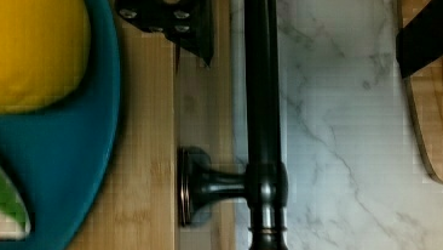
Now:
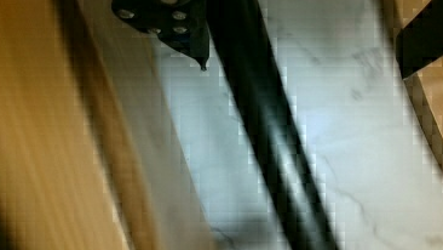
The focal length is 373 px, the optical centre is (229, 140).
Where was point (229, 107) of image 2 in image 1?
hidden
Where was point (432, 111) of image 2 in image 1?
[417, 103]
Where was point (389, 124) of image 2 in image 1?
[387, 113]
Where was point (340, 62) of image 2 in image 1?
[360, 59]
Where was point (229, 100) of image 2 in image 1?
hidden
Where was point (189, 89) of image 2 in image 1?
hidden
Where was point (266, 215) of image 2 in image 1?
hidden
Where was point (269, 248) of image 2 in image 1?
hidden
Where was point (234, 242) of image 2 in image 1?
hidden
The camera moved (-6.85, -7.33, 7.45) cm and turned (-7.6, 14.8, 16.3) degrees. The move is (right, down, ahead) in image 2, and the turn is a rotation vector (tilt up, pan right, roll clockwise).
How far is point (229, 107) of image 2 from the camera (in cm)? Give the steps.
Same point in image 1: hidden, so can't triangulate
Depth ~ 23.4 cm
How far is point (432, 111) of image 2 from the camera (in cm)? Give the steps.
Same point in image 1: (417, 103)
Lens distortion: small
With the camera's turn undone = (417, 103) rotated by (7.6, -14.8, -16.3) degrees = (289, 22)
Parallax in x = 289 - 432 = -143 px
Pixels from centre = 289 - 229 = 60 px
Depth = (focal length * move right - pixels from centre * move ahead) / parallax = (373 * (-6.85) - 60 * 7.45) / (-143) = (-2555.05 - 447) / (-143) = -3002.05 / (-143) = 21.0 cm
